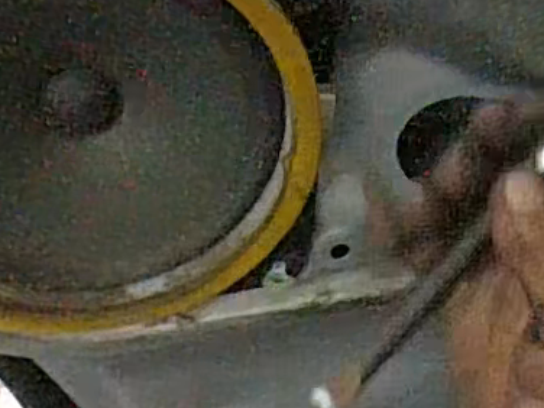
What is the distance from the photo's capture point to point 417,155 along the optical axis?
332 mm

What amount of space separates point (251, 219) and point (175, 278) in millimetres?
40

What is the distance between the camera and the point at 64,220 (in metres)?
0.318

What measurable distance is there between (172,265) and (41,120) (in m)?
0.075

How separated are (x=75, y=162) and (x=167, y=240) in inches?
1.81

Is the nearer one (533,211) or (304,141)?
(533,211)

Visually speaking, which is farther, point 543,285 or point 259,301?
point 259,301

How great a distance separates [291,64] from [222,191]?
0.222 feet

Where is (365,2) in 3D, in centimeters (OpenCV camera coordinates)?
(3.3, -7.1, 28.4)

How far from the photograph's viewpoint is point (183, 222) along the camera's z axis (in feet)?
1.060

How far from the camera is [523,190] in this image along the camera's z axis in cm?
23.3

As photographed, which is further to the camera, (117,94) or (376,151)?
(376,151)

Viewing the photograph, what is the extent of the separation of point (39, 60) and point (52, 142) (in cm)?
3.1

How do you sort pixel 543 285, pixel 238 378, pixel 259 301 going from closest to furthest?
1. pixel 543 285
2. pixel 259 301
3. pixel 238 378

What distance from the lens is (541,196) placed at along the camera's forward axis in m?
0.235

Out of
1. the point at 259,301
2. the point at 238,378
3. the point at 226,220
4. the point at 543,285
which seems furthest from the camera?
the point at 238,378

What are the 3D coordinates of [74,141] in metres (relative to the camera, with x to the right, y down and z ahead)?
(-0.071, -0.023, 0.305)

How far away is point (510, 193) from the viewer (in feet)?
0.762

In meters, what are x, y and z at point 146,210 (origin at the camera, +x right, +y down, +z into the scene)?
(-0.048, 0.003, 0.322)

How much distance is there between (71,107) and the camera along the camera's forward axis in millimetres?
298

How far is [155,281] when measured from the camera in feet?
1.083

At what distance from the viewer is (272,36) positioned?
0.264 meters
